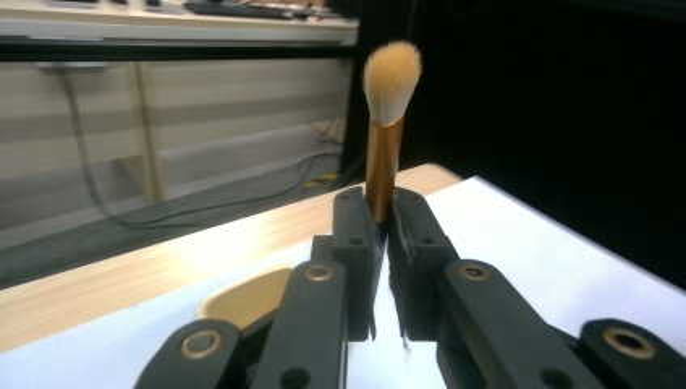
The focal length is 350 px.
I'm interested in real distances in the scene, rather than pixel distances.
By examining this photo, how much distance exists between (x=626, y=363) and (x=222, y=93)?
5.127ft

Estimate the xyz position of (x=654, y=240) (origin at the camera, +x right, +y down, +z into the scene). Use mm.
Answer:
(850, 126, 953)

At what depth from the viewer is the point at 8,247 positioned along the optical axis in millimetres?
1199

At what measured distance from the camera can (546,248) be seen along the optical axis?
528 millimetres

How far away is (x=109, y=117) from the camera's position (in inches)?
46.72

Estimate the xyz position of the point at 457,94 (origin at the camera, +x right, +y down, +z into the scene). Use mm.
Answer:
(437, -385, 1353)

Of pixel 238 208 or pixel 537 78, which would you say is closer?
pixel 537 78

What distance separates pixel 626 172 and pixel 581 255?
619 mm

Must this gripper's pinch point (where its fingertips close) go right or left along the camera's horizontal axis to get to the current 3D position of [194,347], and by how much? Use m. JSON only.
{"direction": "left", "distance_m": 0.033}

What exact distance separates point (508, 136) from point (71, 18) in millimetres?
1401

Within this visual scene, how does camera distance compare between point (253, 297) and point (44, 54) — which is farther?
point (44, 54)

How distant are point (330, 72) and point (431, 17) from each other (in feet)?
1.954

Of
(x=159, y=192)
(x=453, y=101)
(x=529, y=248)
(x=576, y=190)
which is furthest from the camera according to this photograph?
(x=159, y=192)

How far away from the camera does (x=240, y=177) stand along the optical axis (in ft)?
5.890

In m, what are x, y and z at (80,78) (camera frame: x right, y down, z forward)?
(-0.816, -0.358, 1.076)

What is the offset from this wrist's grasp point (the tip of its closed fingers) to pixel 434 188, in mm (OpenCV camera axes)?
(161, -18, 548)

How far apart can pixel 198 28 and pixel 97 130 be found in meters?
0.488

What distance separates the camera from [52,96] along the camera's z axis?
3.443 feet

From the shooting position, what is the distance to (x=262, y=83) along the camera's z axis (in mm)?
1555

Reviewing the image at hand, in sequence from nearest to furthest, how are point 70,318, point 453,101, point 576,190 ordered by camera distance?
point 70,318 < point 576,190 < point 453,101

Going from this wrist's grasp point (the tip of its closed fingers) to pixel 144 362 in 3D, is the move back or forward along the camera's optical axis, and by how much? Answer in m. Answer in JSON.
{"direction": "forward", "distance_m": 0.179}

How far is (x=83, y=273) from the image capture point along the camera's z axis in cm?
38.1

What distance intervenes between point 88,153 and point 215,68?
544 mm

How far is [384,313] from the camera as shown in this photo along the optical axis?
1.236ft

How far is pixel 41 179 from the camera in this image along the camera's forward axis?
4.369ft

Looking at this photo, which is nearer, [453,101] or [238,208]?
[453,101]

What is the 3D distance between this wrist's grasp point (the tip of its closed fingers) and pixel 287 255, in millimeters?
330
